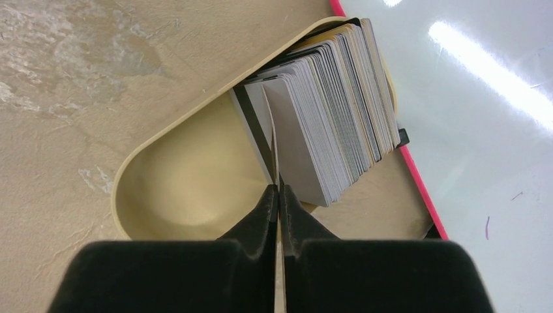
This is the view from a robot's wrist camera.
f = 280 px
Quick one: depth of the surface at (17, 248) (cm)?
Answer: It's about 15.9 cm away.
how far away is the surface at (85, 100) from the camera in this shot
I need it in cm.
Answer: 15.7 cm or so.
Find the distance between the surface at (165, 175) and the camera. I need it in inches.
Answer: Estimated at 7.1 in.
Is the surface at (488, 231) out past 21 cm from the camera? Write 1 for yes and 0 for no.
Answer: 1
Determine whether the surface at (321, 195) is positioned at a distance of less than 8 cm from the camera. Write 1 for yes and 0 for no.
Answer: 0
